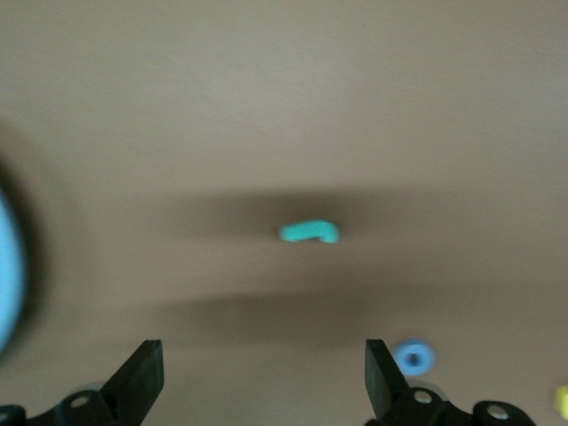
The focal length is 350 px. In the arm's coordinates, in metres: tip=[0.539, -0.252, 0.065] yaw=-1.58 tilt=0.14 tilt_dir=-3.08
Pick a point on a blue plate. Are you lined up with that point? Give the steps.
Blue plate: at (12, 255)
Spot straight below the gripper: (270, 284)
Gap right in the image ~ -0.149 m
Gap up in the image ~ 0.034 m
Image right, in the arm's axes = (cos(yaw), sin(yaw)) = (cos(-1.58), sin(-1.58)) = (-0.009, -1.000)
Image up, in the arm's axes = (-sin(yaw), cos(yaw)) = (1.000, -0.009)
Move = gap right * image right + gap up * image up = -0.149 * (-0.009, -1.000) + 0.034 * (1.000, -0.009) = (0.035, 0.149) m
Target = tip + move = (0.539, -0.252) + (0.035, 0.149) = (0.574, -0.103) m
Length of the move = sqrt(0.035**2 + 0.149**2) = 0.153 m
Lined up (within 0.02 m)? 0.153 >= 0.02, so no
